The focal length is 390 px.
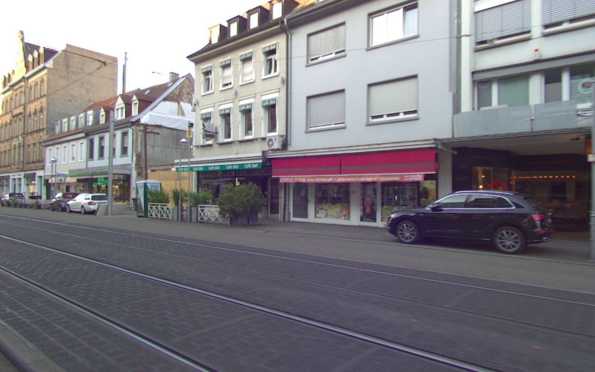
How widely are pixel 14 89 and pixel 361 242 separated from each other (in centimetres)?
6114

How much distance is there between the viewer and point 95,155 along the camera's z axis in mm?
36431

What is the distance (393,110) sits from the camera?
17.2 m

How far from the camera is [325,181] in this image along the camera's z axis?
1752 centimetres

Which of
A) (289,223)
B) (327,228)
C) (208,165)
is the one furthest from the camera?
(208,165)

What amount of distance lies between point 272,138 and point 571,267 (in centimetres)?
1497

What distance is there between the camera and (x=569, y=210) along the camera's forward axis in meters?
16.6

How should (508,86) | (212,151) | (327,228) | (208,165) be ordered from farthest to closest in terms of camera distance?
(212,151), (208,165), (327,228), (508,86)

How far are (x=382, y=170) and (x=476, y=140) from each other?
3.61 m

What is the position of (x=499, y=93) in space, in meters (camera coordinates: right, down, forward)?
(7.69, -3.43, 14.98)

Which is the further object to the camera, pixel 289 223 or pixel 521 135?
pixel 289 223

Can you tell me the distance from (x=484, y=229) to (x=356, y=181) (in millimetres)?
6294

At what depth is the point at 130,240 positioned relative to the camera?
37.9 feet

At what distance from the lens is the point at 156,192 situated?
23345 mm

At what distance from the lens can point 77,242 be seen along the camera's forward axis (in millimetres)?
10782

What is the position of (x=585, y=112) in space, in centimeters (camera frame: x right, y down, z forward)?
(950, -238, 1308)

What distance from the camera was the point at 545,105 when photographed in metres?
13.1

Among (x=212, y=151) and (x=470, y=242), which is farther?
(x=212, y=151)

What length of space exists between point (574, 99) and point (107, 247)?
1545cm

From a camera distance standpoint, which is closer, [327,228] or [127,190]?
[327,228]

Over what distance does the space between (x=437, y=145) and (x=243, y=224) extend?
915 cm

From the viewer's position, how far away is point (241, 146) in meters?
23.3

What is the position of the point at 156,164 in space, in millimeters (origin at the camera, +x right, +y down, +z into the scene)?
(-12130, -1783, 32948)
